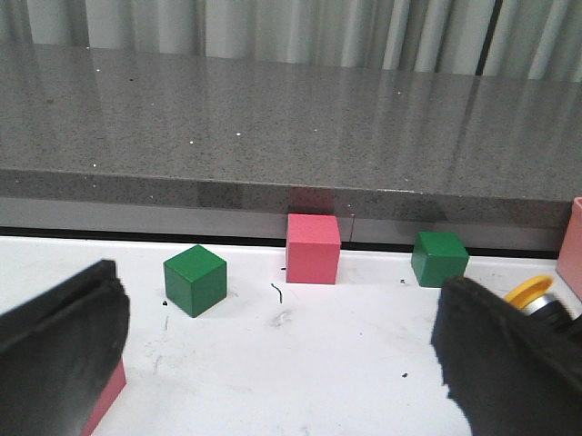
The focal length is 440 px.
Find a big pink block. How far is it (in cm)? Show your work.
Pixel: (314, 242)
Edge pixels: (311, 282), (314, 214)
Span in the image = sqrt((314 - 311)^2 + (282 - 214)^2) = 68 px
Physical span: about 8.2 cm
Depth = focal length * physical span / span in the image = 440 * 8.2 / 68 = 53.1 cm
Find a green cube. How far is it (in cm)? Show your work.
Pixel: (195, 274)
Edge pixels: (167, 297), (224, 261)
Span in the image = sqrt((224 - 167)^2 + (297 - 261)^2) = 67 px
Physical span: about 7.5 cm
Depth = focal length * physical span / span in the image = 440 * 7.5 / 67 = 49.3 cm
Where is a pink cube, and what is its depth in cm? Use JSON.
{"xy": [568, 267], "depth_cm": 55.2}
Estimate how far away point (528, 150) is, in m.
0.691
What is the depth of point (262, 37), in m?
1.085
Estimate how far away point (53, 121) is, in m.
0.654
